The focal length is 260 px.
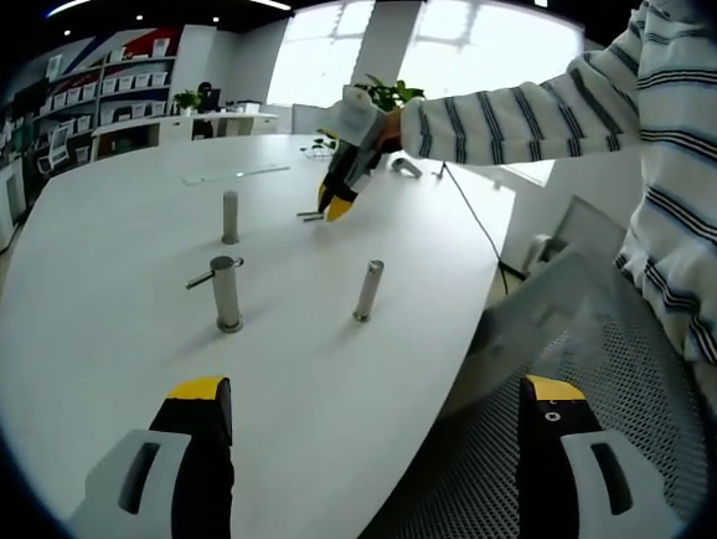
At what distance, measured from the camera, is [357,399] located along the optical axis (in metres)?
0.183

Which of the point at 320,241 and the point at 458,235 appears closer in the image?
the point at 320,241

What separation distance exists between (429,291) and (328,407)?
0.202 meters

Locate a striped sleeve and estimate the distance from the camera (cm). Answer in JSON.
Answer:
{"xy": [514, 118], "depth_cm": 25.3}

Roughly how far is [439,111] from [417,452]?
0.378 meters

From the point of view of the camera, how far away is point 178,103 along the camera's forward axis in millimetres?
2119

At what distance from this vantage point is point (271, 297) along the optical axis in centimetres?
25.4

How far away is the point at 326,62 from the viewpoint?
2698 millimetres

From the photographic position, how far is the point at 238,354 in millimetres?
190

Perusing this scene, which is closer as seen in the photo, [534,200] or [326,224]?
[326,224]

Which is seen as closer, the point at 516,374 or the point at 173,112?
the point at 516,374

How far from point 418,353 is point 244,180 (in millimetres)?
500

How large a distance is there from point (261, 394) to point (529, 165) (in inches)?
100.71

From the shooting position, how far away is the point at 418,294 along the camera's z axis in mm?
312

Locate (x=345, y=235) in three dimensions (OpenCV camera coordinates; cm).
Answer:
(-2.0, -5.2, 40.2)

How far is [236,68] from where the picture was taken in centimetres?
362.8

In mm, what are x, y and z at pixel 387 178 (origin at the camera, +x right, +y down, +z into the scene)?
(92, -292, 807)

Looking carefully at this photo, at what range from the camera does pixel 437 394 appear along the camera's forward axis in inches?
7.81
